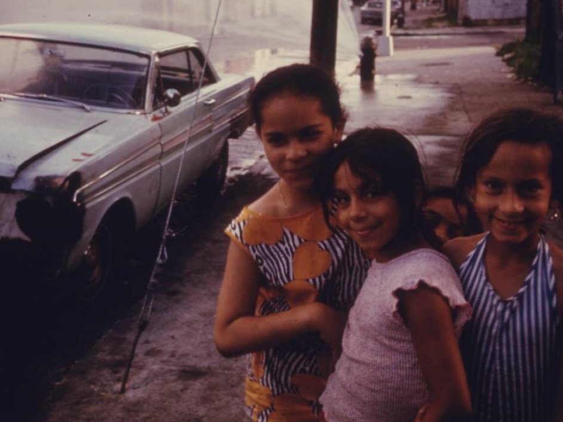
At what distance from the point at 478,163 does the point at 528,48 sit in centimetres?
1536

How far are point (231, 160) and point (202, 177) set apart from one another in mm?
2065

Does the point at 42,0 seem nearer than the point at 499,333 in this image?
No

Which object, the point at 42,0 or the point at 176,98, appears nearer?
the point at 176,98

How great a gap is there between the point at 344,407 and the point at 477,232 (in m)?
1.00

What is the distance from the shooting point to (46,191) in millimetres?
3983

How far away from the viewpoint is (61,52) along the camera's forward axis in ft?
17.9

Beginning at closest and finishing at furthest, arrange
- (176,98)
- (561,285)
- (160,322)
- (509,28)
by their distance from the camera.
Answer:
(561,285), (160,322), (176,98), (509,28)

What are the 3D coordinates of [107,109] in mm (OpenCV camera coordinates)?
(-1205, -705, 5212)

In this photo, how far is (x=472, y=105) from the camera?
11.8 m

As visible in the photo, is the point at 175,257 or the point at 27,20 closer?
the point at 175,257

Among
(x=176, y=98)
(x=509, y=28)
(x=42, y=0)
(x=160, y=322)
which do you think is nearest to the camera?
(x=160, y=322)

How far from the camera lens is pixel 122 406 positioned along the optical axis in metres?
3.61

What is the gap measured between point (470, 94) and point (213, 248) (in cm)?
829

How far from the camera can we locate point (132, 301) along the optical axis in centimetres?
486

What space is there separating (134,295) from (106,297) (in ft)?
0.60

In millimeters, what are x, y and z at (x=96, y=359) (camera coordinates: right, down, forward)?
(-995, 797, 4053)

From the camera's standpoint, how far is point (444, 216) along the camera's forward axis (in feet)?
7.58

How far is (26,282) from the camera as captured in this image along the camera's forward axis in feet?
13.7

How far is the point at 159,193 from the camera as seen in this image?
543cm

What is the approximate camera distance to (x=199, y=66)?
22.5 ft

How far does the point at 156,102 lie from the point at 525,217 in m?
4.25

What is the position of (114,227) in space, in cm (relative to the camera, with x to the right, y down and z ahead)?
(-109, 11, 491)
